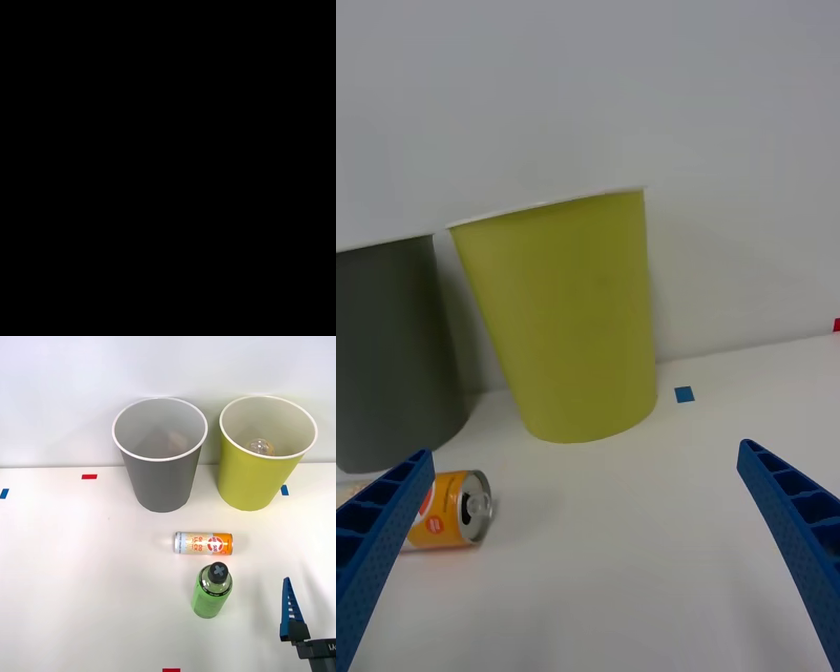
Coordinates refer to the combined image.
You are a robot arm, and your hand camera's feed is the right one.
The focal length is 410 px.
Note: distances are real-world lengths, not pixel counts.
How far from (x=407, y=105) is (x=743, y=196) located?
41.1 centimetres

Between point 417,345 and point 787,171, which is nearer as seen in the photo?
point 417,345

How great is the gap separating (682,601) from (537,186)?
1.447 feet

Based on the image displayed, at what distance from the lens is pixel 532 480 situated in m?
0.369

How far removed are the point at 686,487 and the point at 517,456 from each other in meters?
0.174

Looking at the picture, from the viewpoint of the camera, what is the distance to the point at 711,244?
1.693ft

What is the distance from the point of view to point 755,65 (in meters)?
0.448

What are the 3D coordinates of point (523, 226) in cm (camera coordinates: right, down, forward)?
(-5.1, -8.9, 33.2)

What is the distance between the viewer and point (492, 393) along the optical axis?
585 millimetres

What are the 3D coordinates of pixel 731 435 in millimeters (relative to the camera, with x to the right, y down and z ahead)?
(131, 90, 371)

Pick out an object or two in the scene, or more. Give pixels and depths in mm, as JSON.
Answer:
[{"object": "can", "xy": [446, 511], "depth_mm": 285}]

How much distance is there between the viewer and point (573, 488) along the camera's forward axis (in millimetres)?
348

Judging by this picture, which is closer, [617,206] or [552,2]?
[617,206]

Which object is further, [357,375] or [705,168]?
[705,168]

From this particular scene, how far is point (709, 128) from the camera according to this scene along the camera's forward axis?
471mm

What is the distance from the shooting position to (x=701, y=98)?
461 mm

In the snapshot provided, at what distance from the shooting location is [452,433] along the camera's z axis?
1.575ft

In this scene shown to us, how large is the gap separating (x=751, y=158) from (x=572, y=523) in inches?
17.31
